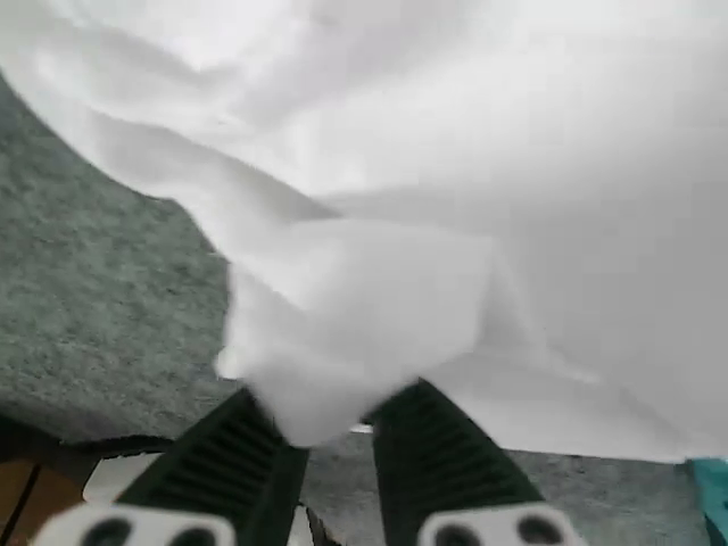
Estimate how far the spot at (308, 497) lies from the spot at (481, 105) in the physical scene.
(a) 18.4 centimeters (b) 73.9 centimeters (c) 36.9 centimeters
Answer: a
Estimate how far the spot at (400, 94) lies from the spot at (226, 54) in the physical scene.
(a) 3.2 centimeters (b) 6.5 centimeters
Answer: a
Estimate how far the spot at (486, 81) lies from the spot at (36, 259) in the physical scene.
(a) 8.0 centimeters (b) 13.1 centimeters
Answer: b
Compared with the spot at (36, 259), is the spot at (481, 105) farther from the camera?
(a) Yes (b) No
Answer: b
